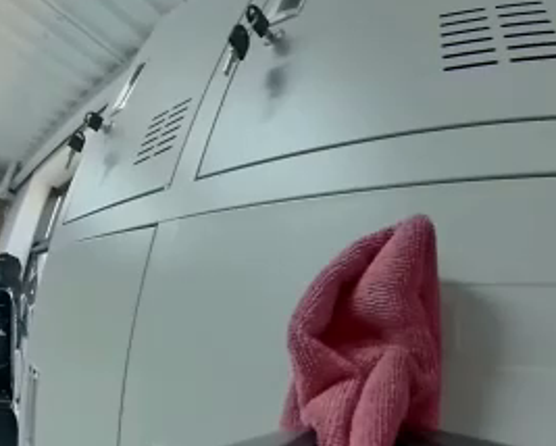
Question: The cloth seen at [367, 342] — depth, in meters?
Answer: Looks like 0.094 meters.

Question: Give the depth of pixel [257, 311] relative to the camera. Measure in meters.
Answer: 0.157 meters, roughly.

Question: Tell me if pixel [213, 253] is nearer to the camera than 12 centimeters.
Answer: No.

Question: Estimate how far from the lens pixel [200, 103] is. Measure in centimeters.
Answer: It's about 29.5 centimeters away.

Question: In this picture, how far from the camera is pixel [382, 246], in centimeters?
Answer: Depth: 10.9 centimeters.

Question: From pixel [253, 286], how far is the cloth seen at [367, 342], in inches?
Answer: It comes to 3.2 inches.

